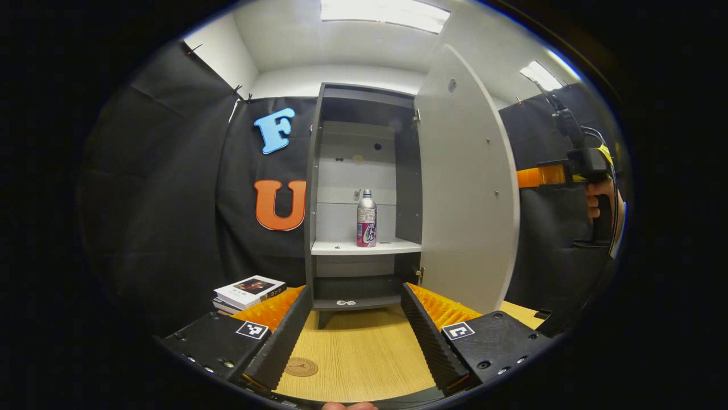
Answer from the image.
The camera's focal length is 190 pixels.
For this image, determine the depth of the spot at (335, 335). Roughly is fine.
Approximately 435mm
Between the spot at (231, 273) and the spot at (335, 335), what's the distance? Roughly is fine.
Approximately 724mm
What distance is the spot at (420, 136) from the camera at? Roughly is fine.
Approximately 542mm
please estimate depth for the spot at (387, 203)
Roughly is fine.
Approximately 771mm
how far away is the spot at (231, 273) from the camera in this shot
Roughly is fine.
Approximately 758mm
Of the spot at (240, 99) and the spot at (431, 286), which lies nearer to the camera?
The spot at (431, 286)
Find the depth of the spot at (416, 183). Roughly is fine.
Approximately 605mm
